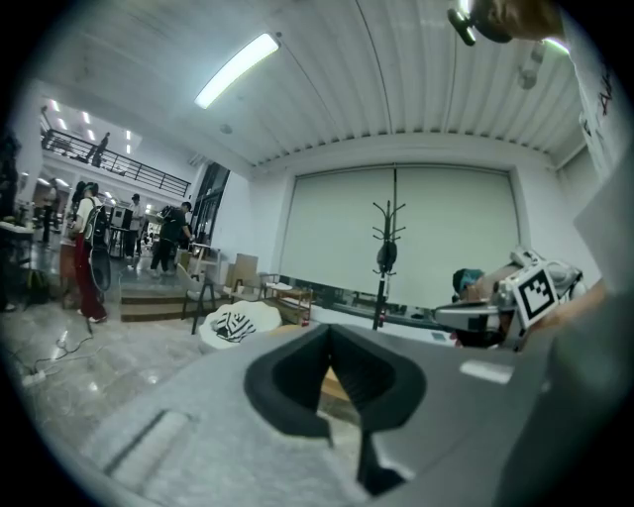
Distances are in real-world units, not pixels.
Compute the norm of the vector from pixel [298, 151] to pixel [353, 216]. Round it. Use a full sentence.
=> From pixel [298, 151] to pixel [353, 216] it is 1.6 metres.
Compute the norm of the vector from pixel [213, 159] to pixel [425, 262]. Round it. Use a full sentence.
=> From pixel [213, 159] to pixel [425, 262] it is 3.9 metres.
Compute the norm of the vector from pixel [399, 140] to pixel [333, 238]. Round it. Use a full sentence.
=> From pixel [399, 140] to pixel [333, 238] it is 1.7 metres.
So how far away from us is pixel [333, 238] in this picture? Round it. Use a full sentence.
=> Measured from the camera, pixel [333, 238] is 2.2 metres away.
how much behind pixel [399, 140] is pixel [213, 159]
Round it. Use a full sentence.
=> Depth-wise, pixel [213, 159] exceeds pixel [399, 140] by 0.6 metres.
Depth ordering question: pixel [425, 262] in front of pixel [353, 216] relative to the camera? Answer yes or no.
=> Yes
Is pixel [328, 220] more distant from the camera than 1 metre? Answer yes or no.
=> Yes
